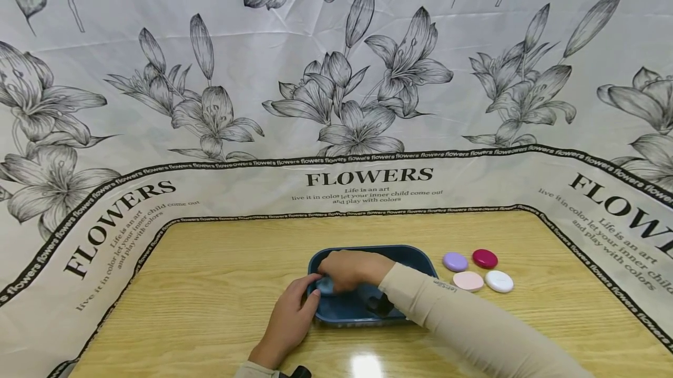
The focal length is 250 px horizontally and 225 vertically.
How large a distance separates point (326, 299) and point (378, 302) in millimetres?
119

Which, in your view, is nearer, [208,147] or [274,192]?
[208,147]

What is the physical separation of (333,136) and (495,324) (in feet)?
1.37

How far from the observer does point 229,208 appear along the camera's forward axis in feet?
2.22

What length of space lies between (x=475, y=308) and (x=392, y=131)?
366 mm

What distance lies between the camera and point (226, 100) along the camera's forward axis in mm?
469

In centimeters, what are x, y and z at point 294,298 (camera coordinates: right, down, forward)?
(-5.5, 21.1, 43.8)

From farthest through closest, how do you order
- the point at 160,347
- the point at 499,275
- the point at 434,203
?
the point at 434,203, the point at 499,275, the point at 160,347

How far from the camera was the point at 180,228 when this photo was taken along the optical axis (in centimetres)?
69.6

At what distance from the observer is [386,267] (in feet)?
1.30

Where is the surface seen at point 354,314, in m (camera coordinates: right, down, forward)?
(0.051, 0.251, 0.456)

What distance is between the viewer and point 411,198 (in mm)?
658

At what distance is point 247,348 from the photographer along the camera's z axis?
44.3 centimetres

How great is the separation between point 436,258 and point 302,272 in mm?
307

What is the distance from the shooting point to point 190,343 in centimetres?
46.0

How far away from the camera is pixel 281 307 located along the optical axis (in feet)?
1.41

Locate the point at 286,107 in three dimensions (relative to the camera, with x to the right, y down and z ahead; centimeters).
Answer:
(-7.6, -17.0, 47.7)

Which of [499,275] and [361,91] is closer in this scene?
[361,91]

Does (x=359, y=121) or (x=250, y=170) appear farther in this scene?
(x=250, y=170)

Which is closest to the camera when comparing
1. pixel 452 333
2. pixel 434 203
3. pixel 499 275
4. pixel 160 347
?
pixel 452 333

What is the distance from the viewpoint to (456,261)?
567 millimetres

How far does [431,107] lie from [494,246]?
395 millimetres

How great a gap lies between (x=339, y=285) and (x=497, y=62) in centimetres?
49.8
